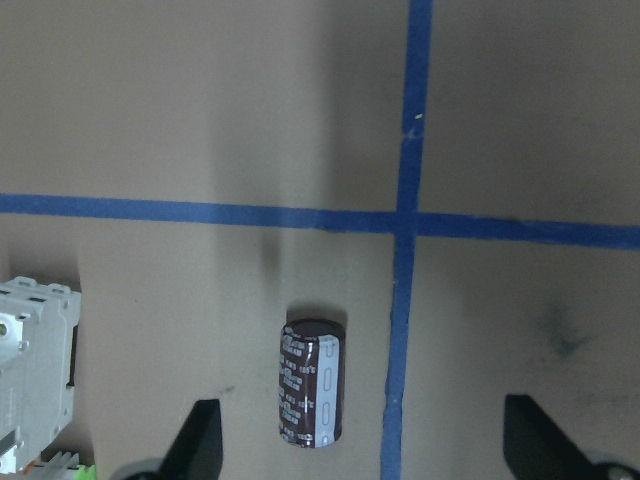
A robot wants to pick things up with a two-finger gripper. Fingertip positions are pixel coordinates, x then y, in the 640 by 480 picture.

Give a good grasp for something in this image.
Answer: [[260, 368], [368, 373]]

